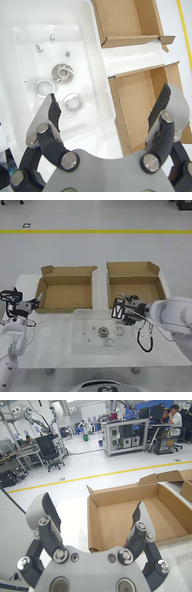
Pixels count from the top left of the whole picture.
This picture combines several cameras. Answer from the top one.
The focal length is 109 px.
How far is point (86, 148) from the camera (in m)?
0.33
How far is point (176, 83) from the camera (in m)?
0.56
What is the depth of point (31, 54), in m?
0.28
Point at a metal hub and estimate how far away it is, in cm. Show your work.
Position in the image: (62, 73)
Opposite edges: (62, 63), (62, 84)
Size in the image = 84 - 63 = 21 px
True size ≈ 5.7 cm
Depth = focal length · true size / size in the image = 109 · 5.7 / 21 = 29.6 cm
